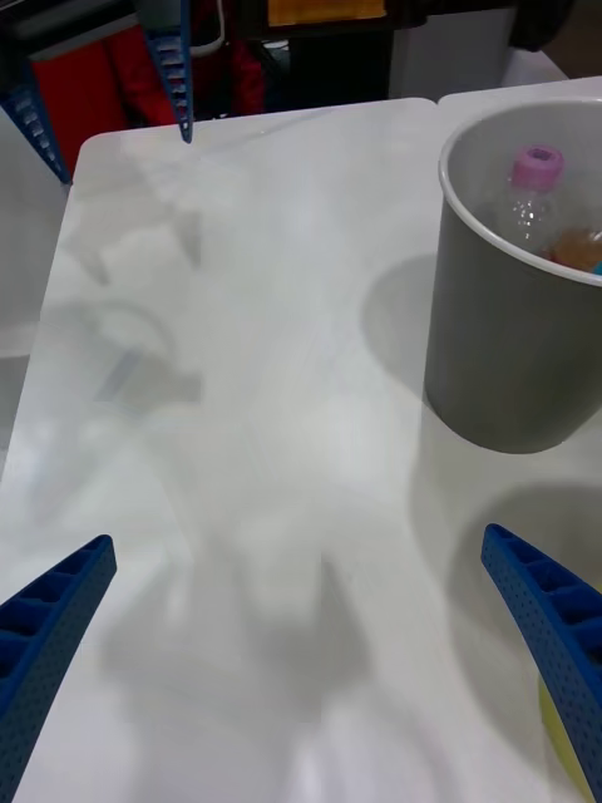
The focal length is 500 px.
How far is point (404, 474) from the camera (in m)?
0.45
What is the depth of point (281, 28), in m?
1.06
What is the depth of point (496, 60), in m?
1.26
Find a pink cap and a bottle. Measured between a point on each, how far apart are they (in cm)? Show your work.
Pink cap: pixel (542, 168), depth ≈ 33.2 cm
Bottle: pixel (527, 210), depth ≈ 35.8 cm
Offset in the image plane ≈ 1.8 cm
Depth offset = 35.8 - 33.2 = 2.6 cm
Distance = √(offset in the image plane² + depth offset²) = √(1.8² + 2.6²) = 3.2 cm
